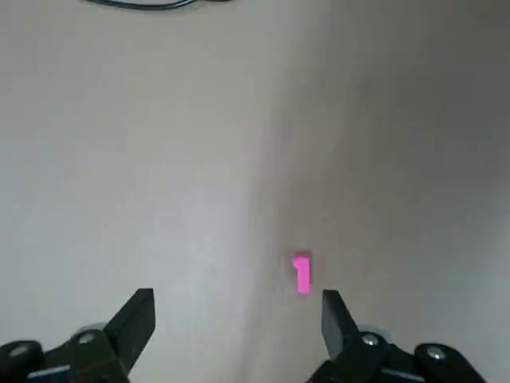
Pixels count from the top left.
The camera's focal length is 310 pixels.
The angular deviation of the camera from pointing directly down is 8 degrees.
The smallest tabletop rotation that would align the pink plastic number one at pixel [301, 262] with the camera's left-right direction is 89 degrees.
